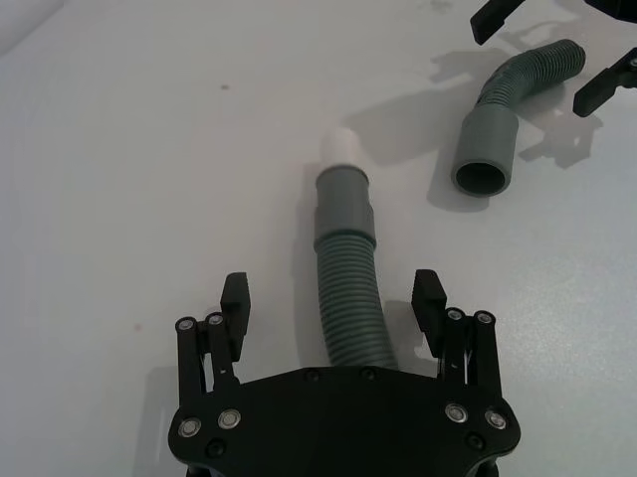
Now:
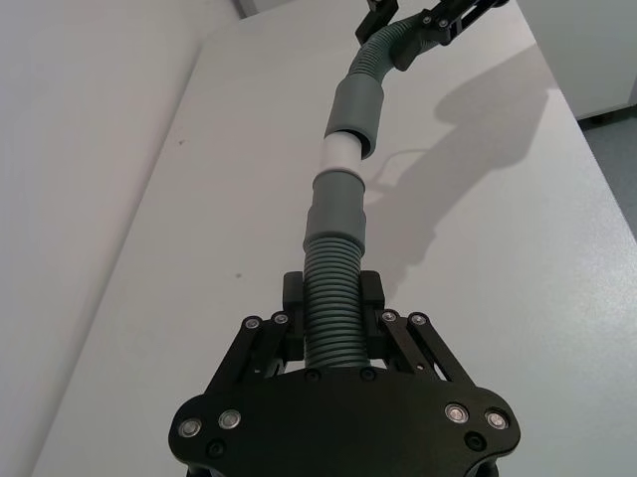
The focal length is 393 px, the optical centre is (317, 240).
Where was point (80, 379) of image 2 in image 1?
out of view
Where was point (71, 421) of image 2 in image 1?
out of view
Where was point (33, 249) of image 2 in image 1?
out of view
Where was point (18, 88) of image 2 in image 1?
out of view
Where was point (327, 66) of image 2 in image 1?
out of view
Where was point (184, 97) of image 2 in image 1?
out of view
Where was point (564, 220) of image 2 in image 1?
out of view
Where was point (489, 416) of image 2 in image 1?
on the gripper
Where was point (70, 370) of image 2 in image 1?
out of view
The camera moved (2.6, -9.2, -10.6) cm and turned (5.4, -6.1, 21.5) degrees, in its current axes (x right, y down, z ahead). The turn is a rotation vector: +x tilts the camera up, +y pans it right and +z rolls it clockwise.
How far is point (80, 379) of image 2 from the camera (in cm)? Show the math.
Match in image 1: out of view, so can't triangulate
Depth: about 29.7 cm
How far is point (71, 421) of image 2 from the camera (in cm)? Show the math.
Match in image 1: out of view, so can't triangulate
Depth: about 27.4 cm
